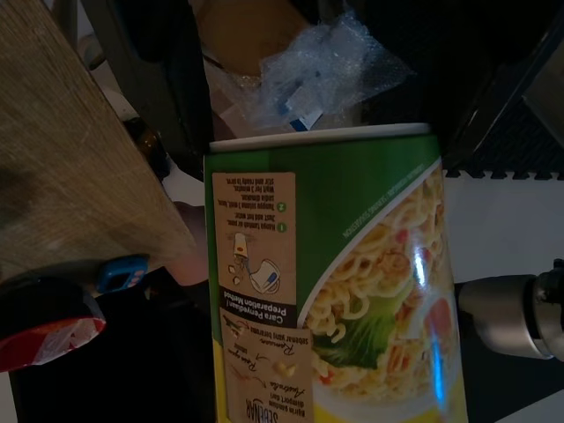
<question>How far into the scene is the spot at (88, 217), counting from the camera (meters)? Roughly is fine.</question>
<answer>0.36 m.</answer>
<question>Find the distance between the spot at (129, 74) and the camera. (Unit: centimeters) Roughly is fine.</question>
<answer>7 cm.</answer>
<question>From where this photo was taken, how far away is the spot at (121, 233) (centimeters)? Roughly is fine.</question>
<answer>43 cm.</answer>
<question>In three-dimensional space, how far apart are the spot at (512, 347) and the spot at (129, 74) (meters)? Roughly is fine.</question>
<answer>0.35 m.</answer>
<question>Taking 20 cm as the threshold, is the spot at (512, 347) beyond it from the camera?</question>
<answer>Yep.</answer>
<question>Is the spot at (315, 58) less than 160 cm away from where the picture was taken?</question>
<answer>Yep.</answer>
